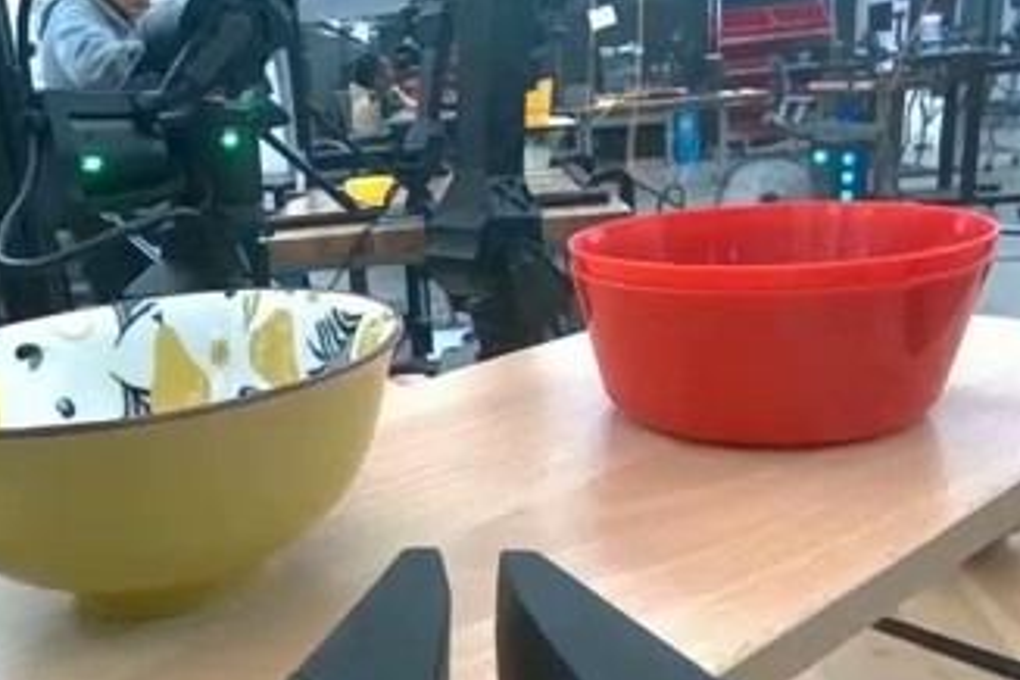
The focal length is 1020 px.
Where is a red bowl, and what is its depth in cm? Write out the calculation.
Position in the image: (784, 313)
Opposite edges: (587, 324), (968, 324)
Apparent size = 968 − 587 = 381 px
Real size ≈ 10.1 cm
Distance = focal length × real size ÷ apparent size = 1020 × 10.1 ÷ 381 = 27.0 cm
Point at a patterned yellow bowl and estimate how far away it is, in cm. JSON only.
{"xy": [126, 438], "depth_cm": 17.0}
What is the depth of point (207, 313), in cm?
27.2
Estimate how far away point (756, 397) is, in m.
0.273
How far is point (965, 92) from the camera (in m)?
3.761
